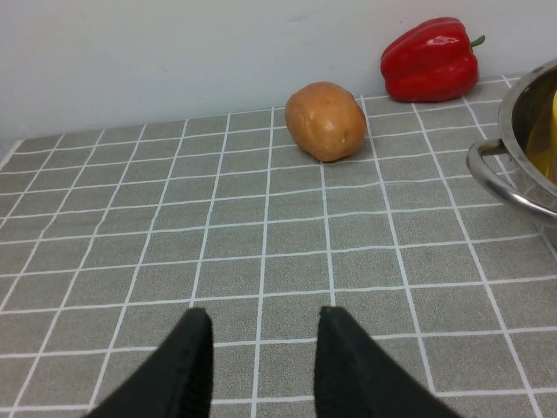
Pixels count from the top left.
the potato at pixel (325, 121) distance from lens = 44.1 cm
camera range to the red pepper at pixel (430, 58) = 50.9 cm
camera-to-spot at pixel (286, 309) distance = 33.3 cm
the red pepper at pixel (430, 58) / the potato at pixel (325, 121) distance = 14.3 cm
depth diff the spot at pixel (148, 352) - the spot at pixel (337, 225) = -7.8 cm
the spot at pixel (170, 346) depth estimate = 9.4 cm
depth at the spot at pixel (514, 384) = 27.1 cm
